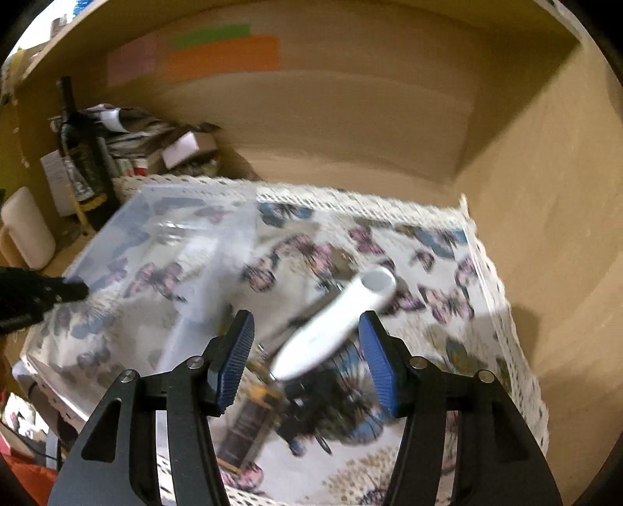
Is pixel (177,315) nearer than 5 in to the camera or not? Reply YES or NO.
NO
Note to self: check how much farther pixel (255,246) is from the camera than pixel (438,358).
3.8 in
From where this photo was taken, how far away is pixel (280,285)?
9.8 in
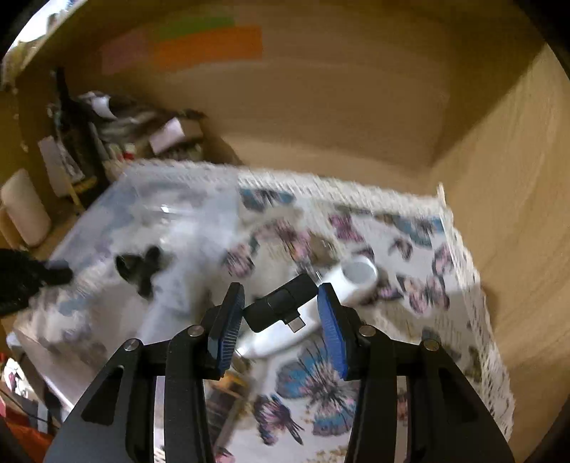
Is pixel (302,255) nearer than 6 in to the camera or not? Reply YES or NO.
NO
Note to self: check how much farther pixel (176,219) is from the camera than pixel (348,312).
7.2 in
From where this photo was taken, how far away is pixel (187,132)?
12.4 in
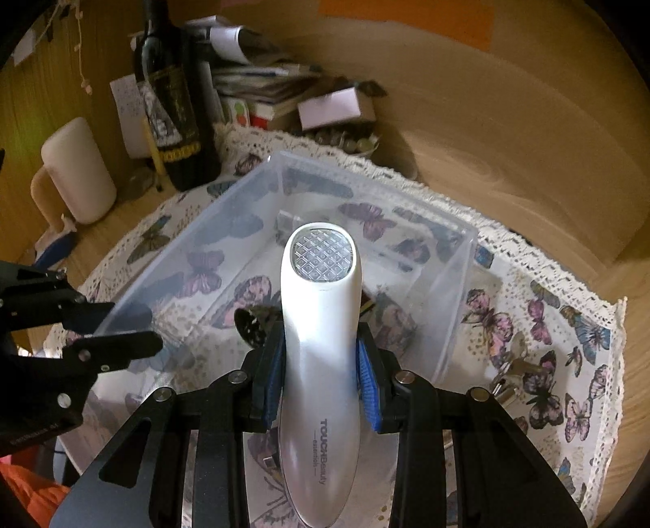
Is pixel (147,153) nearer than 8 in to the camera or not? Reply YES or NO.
NO
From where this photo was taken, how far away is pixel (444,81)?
7.8 in
